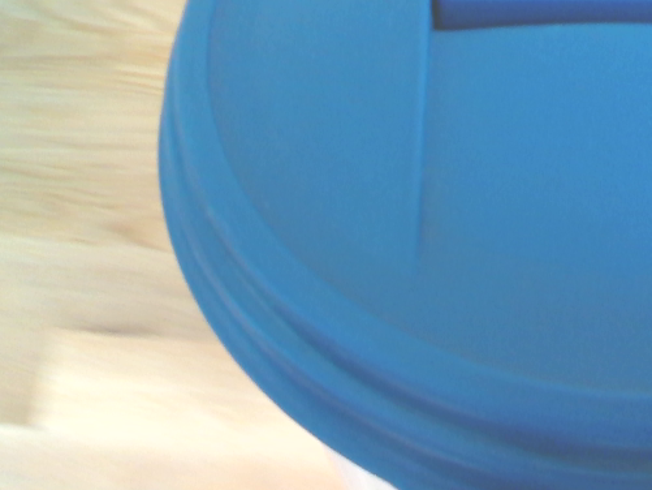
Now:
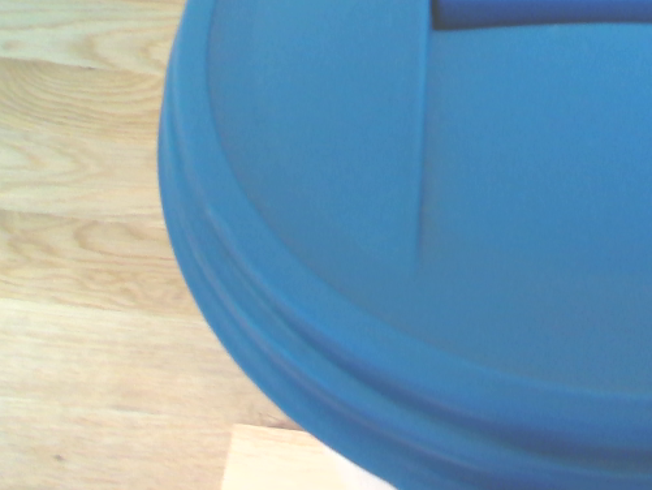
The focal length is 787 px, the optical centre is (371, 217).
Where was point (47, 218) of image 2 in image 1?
out of view
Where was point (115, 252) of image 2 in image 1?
out of view
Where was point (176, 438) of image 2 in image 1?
[0, 344]
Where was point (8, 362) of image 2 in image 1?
out of view
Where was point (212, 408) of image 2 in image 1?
[36, 316]
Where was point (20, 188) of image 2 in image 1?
out of view
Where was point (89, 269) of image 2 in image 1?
out of view
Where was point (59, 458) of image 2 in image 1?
out of view
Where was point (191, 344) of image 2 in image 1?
[18, 260]
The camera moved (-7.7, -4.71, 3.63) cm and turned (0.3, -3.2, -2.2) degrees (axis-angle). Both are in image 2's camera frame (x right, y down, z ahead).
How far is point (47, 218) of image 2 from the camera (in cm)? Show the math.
Match in image 1: out of view, so can't triangulate
Estimated depth ≈ 44.4 cm
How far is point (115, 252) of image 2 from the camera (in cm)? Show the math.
Match in image 1: out of view, so can't triangulate
Estimated depth ≈ 43.5 cm
